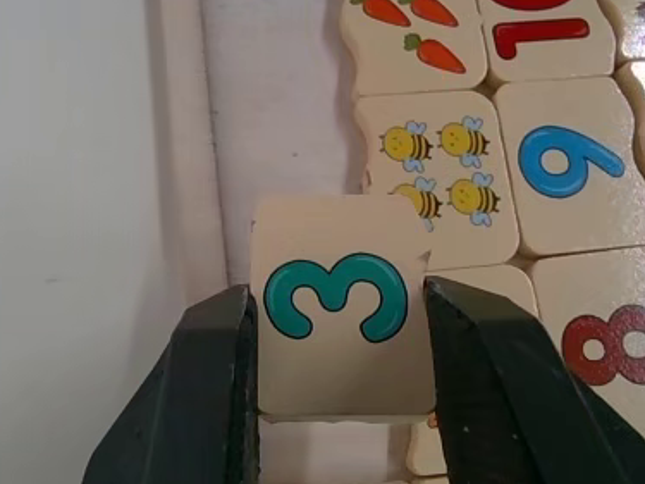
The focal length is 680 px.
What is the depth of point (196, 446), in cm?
6.3
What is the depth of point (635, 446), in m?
0.065
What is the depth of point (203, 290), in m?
0.125
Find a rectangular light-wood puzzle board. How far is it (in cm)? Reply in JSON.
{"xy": [485, 35], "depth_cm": 13.8}
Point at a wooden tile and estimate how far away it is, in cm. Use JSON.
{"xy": [580, 188], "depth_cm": 13.1}
